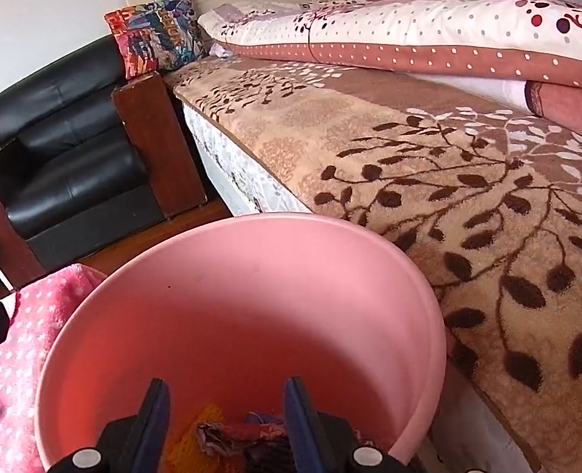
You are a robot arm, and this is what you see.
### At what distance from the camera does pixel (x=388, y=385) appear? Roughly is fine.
24 centimeters.

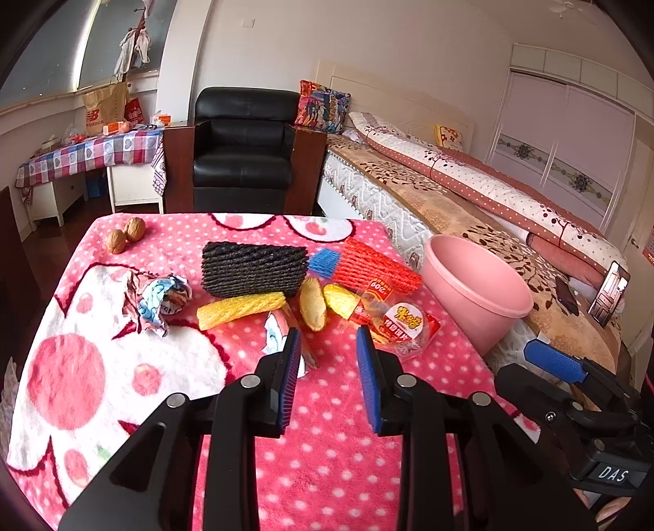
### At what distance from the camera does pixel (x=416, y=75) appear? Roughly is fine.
167 centimeters.

